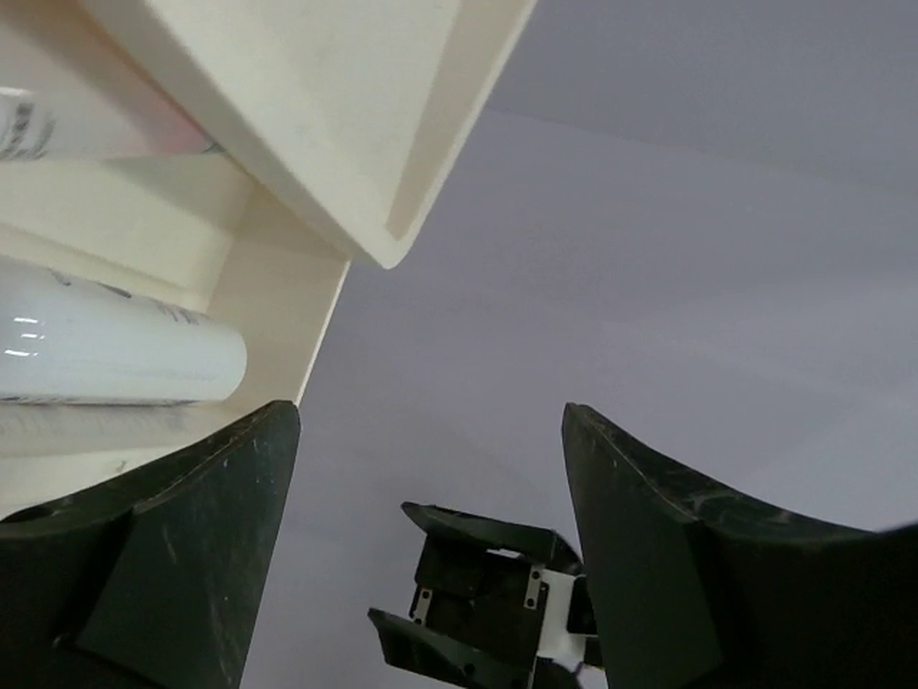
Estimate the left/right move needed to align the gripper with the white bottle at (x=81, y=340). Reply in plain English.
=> The lateral shift required before the jaws line up with the white bottle at (x=81, y=340) is 114 millimeters left.
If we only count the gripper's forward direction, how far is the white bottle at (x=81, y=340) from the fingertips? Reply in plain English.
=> Measured along the approach axis, the fingertips are short of the white bottle at (x=81, y=340) by 34 millimeters.
